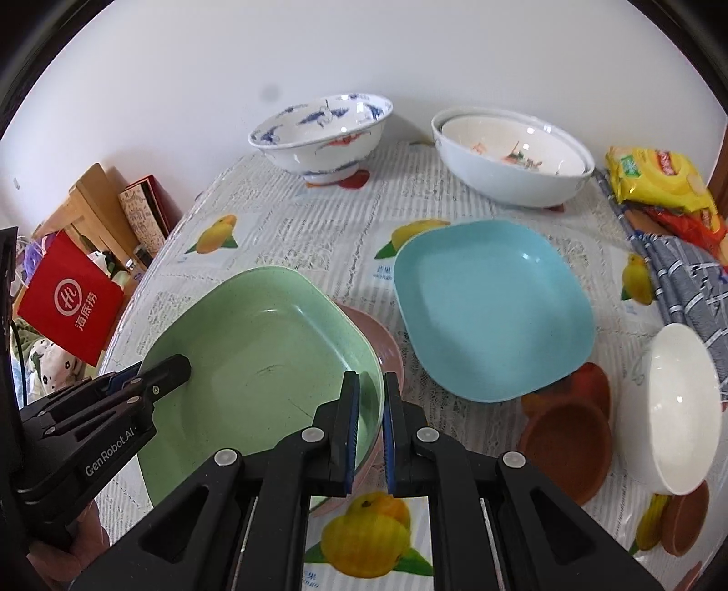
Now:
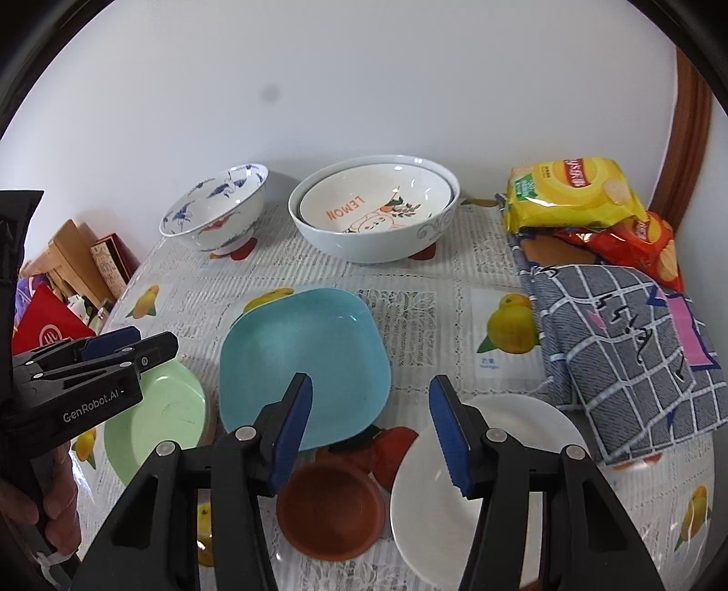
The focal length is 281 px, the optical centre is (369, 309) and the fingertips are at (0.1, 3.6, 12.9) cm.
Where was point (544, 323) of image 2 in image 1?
[663, 281]
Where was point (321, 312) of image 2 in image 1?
[502, 245]
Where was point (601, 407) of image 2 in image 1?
[713, 346]
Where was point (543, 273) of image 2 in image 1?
[658, 240]
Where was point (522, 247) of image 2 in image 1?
[627, 216]
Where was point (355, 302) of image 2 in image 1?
[537, 239]
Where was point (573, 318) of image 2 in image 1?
[686, 278]
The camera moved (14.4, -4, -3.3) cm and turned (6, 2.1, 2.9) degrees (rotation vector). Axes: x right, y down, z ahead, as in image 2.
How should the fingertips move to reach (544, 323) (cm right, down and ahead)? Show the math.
In image 1: (663, 281)
Lens distortion: too large to triangulate
Estimated depth ≈ 21.1 cm
Right of the camera ≈ 15.3 cm
Down from the camera ≈ 1.2 cm
Offset = (right, down, depth) - fingertips = (15.3, 1.2, 21.1) - (0.1, 3.6, 12.9) = (15.2, -2.4, 8.2) cm
Between the fingers? no
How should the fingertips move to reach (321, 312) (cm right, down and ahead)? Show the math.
In image 1: (502, 245)
Lens distortion: noticeable, but triangulation still works here
With the camera's turn undone = (502, 245) rotated by (-6, -2.1, -2.9) degrees = (485, 270)
Parallax in x = 485 - 321 = 164 px
Pixels from centre = 485 - 369 = 116 px
Depth = (focal length · move right - pixels from centre · move ahead) / parallax = (281 · 14.4 - 116 · (-3.3)) / 164 = (4046.4 - (-382.8)) / 164 = 4429.2 / 164 = 27.0 cm
Right of the camera = (x - centre x) · depth / focal length = (321 - 369) · 27.0 / 281 = -4.6 cm
Down from the camera = (y - centre y) · depth / focal length = (312 - 309) · 27.0 / 281 = 0.3 cm
Offset = (right, down, depth) - fingertips = (-4.6, 0.3, 27.0) - (0.1, 3.6, 12.9) = (-4.7, -3.3, 14.1) cm
Between the fingers? no
